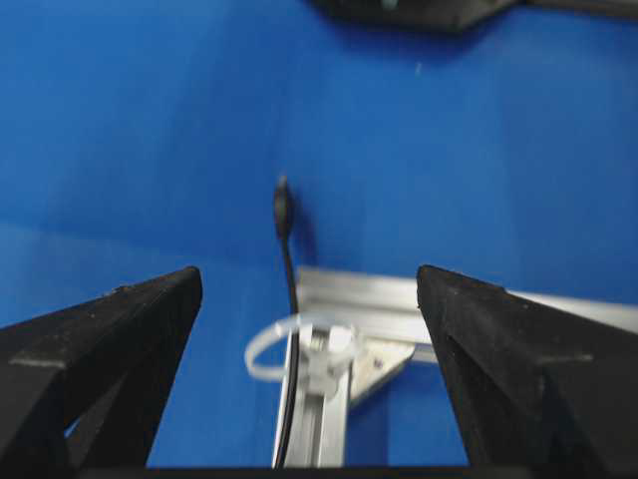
**If you measured from the camera, how much farther would the spot at (181, 161) be than the spot at (91, 338)? Round it.**
0.24m

**If you measured from the camera, how much farther would the spot at (111, 91) be than the spot at (573, 446)? Round it.**
0.29m

**If you measured from the camera, how much farther would the frame rail located at (469, 310) be than the spot at (51, 454)? Round it.**
0.03m

**If you measured from the camera, how much farther would the spot at (554, 286) be than the spot at (148, 366)? Round it.**
0.19m

**How far is the frame rail located at (469, 310) away from the spot at (181, 161)? Round it.**
0.25m

**From the spot at (91, 338), how far is the spot at (111, 91)? Round it.**
0.30m

